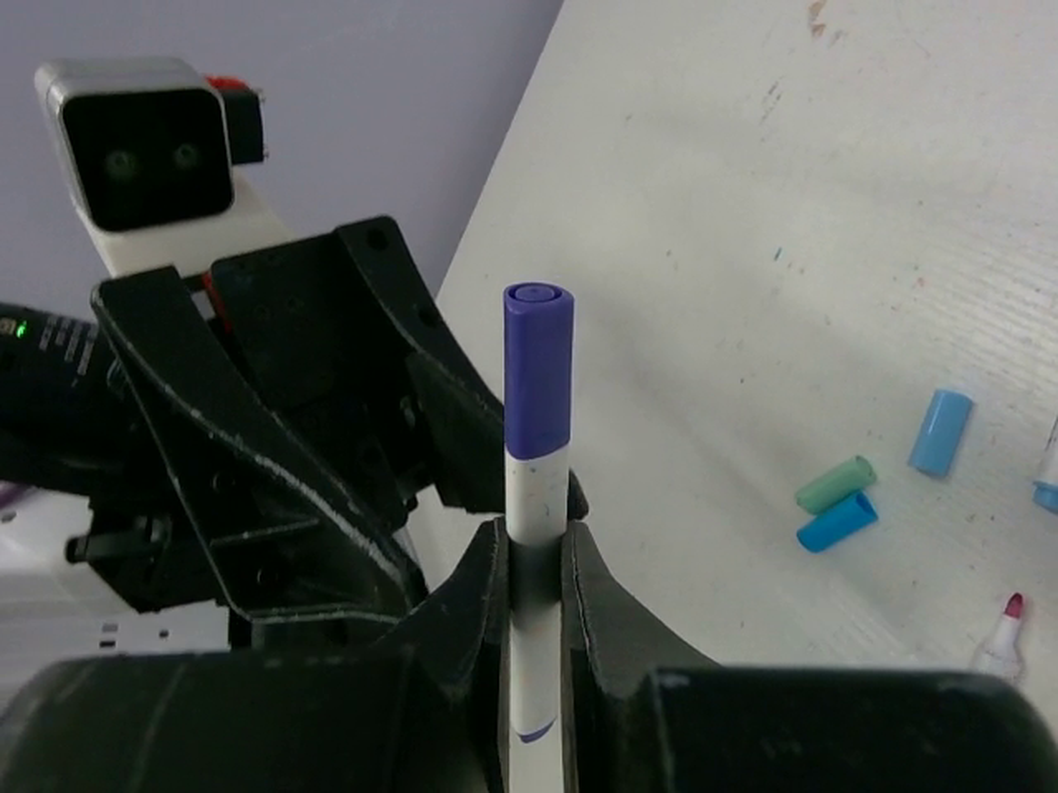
What's the depth to the blue marker at 538,309, in centimetres? Number only. 10.5
Tell me the distance from the viewpoint to the cyan cap at 946,420. Use centimetres. Number only. 23.2
Figure out the length of the cyan cap at 946,420. Use centimetres. Number only. 3.2
